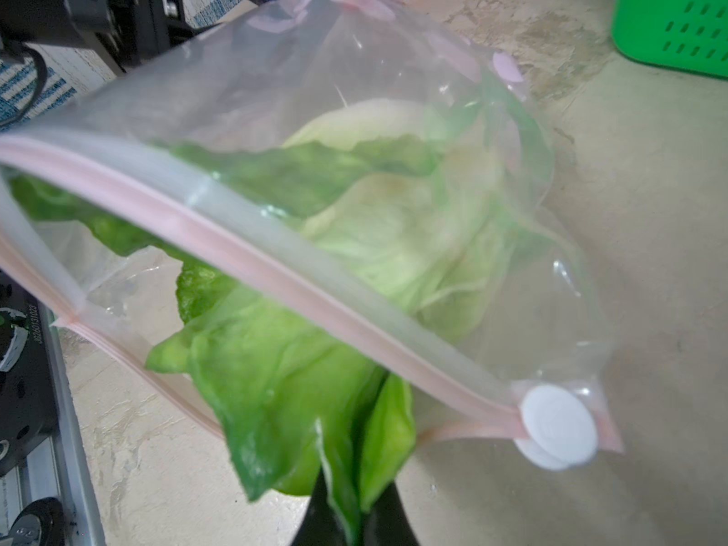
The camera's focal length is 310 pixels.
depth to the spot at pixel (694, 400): 15.1 centimeters
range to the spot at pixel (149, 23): 13.8 centimeters
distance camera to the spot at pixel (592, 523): 14.3 centimeters
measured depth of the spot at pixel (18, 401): 23.4 centimeters
